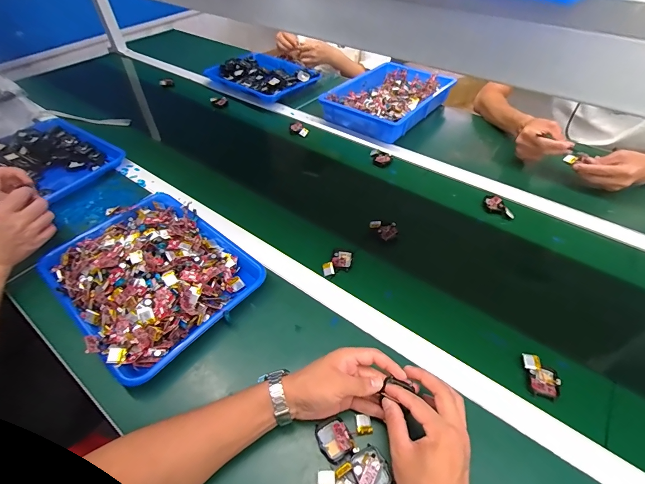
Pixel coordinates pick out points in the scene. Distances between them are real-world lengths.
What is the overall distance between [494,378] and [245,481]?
35.0 cm

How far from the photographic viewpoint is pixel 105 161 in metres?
0.753

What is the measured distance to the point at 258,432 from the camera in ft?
1.254

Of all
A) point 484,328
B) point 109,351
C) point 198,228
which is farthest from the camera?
point 198,228

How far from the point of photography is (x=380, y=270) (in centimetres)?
57.6

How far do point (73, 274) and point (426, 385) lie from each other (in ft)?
1.771

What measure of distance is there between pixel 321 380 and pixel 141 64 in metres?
1.387

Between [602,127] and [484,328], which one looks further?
[602,127]

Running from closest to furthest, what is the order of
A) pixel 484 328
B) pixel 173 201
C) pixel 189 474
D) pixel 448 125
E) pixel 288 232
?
pixel 189 474
pixel 484 328
pixel 173 201
pixel 448 125
pixel 288 232

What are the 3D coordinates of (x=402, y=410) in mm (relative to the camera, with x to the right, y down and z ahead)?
(89, 187, 371)

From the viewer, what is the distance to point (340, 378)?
386 millimetres

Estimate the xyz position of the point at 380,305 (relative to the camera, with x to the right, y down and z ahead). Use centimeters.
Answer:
(9.8, 10.9, 57.0)

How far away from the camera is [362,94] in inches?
37.67

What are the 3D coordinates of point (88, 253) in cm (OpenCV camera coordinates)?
(-37.8, 1.8, 54.1)

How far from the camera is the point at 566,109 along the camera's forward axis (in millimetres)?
877

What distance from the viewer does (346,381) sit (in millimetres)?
387

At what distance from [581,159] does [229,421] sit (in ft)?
2.613

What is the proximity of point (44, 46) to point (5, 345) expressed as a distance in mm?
1705

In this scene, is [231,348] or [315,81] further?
[315,81]

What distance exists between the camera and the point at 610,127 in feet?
2.753

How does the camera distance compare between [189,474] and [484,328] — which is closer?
[189,474]

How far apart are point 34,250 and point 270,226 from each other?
0.613 metres

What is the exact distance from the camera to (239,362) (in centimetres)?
47.8
